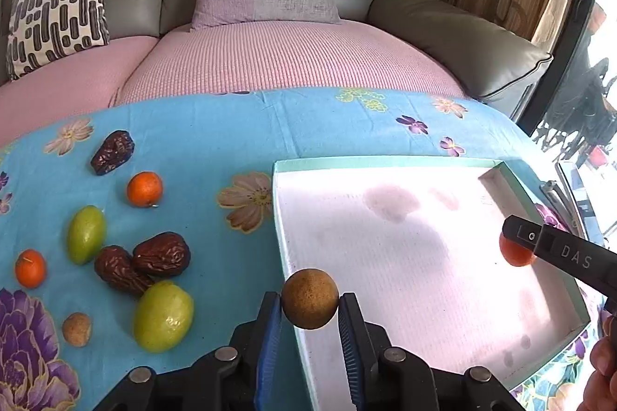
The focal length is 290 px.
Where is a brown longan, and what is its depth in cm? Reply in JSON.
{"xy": [310, 304], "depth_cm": 11.5}
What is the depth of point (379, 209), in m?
0.262
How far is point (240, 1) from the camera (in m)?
0.549
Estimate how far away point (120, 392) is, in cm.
5.6
